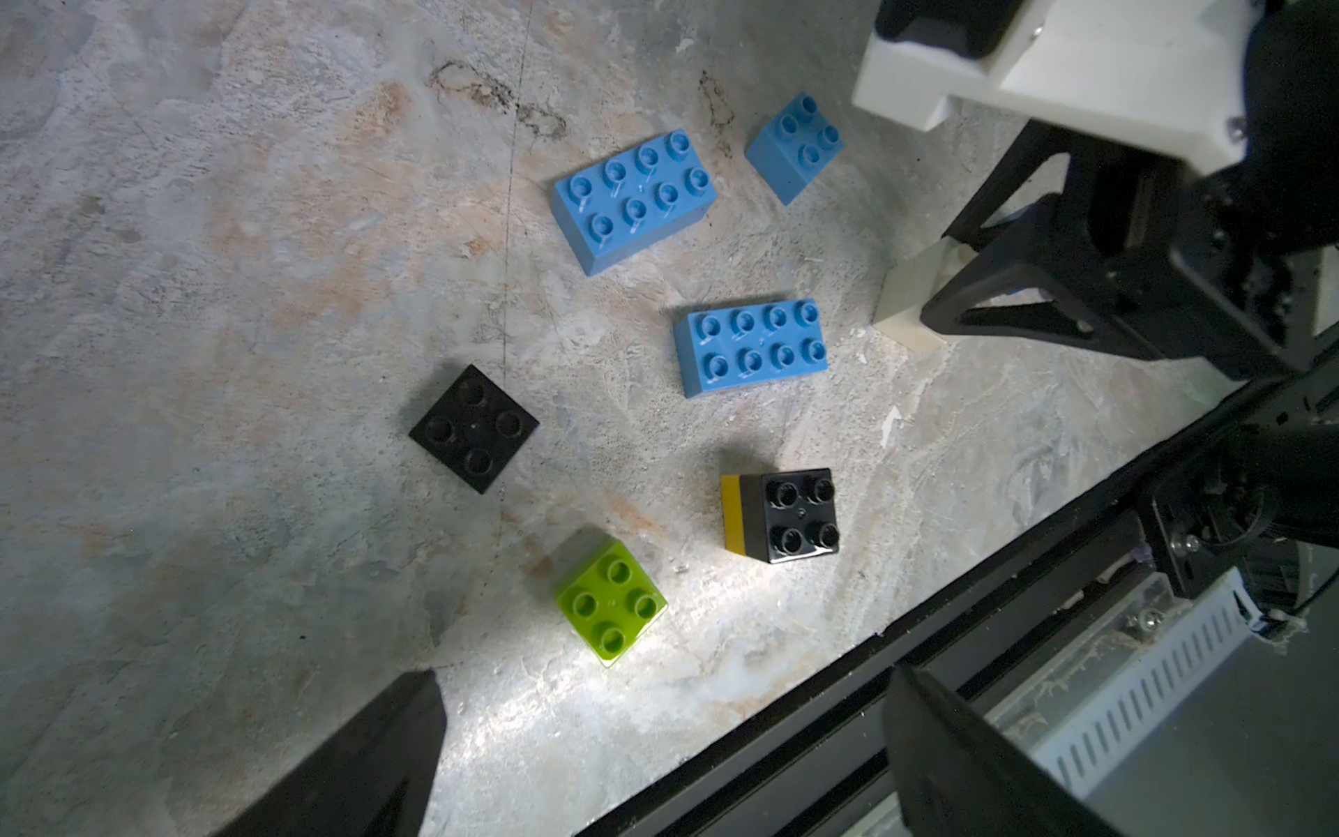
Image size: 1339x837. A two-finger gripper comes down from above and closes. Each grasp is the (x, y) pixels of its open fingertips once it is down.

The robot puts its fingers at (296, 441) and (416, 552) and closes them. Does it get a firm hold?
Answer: No

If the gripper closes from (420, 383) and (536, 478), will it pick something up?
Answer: Yes

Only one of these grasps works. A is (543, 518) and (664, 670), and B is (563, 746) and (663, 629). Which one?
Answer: A

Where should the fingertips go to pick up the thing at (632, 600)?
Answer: [[552, 648], [656, 545]]

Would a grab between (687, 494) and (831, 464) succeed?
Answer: Yes

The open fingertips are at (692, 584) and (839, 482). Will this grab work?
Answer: Yes

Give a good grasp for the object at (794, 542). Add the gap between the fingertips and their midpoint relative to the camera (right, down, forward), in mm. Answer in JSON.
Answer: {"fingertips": [[746, 605], [808, 436]], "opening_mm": 75, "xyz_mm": [51, 37, 205]}

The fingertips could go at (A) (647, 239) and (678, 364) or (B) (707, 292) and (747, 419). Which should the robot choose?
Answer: B

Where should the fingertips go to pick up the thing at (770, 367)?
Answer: [[734, 291], [759, 412]]

